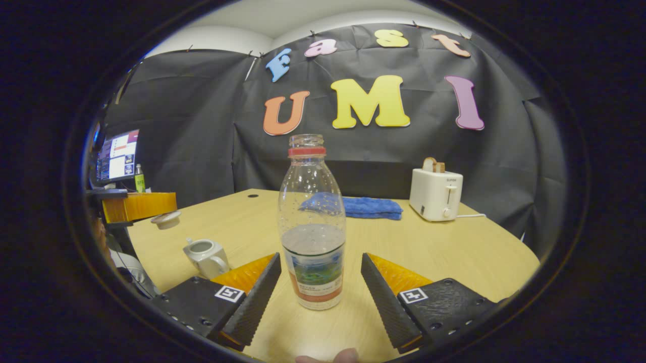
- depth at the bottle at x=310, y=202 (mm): 120
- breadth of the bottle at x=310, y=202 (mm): 55
